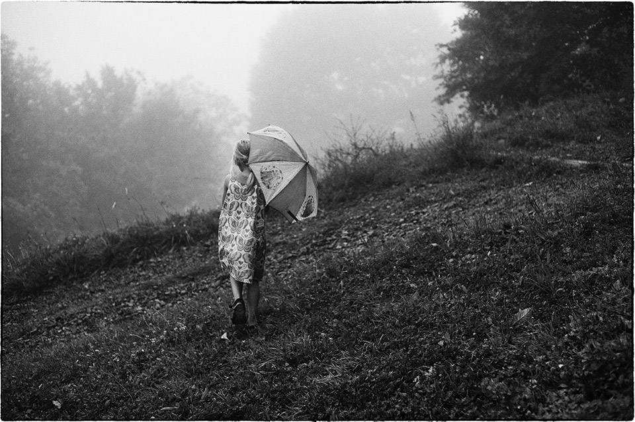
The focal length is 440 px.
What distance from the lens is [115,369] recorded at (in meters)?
4.38

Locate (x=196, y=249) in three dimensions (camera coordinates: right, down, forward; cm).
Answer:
(-235, 75, 843)

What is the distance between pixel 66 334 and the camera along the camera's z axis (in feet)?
19.7

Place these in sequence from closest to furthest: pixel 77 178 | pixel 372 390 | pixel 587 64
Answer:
pixel 372 390
pixel 587 64
pixel 77 178

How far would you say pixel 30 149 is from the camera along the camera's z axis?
840 inches

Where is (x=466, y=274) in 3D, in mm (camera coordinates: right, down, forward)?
(1500, 642, 4379)

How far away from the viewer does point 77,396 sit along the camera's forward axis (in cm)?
412

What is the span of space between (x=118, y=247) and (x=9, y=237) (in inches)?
545

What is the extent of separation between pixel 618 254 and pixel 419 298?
1.80 metres

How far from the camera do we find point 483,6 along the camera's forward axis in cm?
1124

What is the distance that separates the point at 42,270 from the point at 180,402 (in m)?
5.59

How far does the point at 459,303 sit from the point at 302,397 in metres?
1.65

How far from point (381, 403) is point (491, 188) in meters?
5.01

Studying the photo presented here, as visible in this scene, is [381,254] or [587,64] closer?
[381,254]

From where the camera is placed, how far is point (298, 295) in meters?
5.00

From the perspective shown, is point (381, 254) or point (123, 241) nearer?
point (381, 254)

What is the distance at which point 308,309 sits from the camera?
15.6ft

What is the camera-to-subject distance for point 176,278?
726 centimetres

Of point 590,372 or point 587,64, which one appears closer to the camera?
point 590,372

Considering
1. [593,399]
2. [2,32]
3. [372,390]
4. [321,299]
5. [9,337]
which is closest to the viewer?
[593,399]

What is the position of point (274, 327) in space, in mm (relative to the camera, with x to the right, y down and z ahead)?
(-446, 1219, 4547)

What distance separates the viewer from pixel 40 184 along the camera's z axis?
21.0m

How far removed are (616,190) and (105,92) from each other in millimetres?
30097
